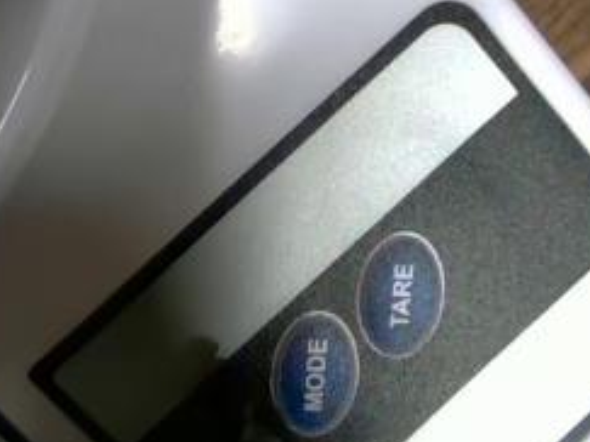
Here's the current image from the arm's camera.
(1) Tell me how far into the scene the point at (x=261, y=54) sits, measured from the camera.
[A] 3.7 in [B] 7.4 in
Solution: A
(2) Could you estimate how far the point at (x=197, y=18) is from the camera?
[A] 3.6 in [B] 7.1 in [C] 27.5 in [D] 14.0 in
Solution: A
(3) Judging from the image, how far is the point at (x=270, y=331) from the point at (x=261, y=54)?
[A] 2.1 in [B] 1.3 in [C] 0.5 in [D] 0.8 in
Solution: B
